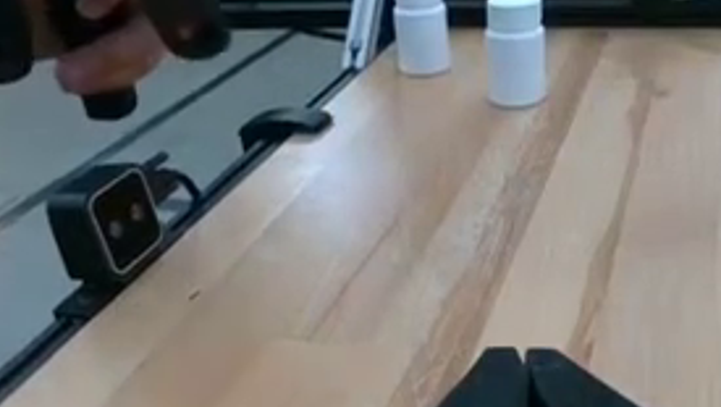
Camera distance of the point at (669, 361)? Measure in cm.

32.5 cm

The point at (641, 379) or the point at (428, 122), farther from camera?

the point at (428, 122)

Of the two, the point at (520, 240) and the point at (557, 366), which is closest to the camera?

the point at (557, 366)

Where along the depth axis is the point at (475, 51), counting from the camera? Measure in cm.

70.9 cm

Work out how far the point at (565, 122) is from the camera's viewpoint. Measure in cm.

54.9 cm

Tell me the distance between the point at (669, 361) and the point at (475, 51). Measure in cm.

42.8 cm

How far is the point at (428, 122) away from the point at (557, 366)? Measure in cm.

49.0 cm

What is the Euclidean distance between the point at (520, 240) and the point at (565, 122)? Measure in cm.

15.5 cm

